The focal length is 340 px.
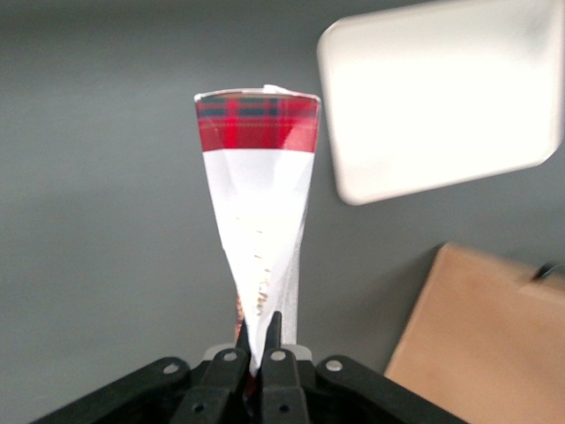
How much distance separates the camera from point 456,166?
561 millimetres

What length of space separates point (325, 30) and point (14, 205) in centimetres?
50.9

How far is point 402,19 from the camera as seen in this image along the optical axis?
1.607 ft

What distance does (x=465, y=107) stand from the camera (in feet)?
1.759

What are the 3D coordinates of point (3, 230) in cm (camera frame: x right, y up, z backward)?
(-41.0, -2.0, -49.7)

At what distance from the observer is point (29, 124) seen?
18.25 inches

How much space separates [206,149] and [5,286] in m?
0.565

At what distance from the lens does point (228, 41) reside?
1.540 ft

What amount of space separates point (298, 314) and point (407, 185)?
0.942 ft

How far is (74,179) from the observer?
491 millimetres

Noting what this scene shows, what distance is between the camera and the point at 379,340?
0.642 metres

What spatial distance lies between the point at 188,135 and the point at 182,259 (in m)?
0.194

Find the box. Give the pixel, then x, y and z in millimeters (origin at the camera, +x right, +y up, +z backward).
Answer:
[259, 212], at (-10, 2, -132)

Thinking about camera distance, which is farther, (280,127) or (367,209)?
(367,209)

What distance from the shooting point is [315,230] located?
562 mm

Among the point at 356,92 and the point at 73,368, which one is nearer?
the point at 356,92

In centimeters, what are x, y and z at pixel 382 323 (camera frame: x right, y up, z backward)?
(18.1, -19.8, -63.3)

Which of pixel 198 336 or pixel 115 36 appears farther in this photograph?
pixel 198 336
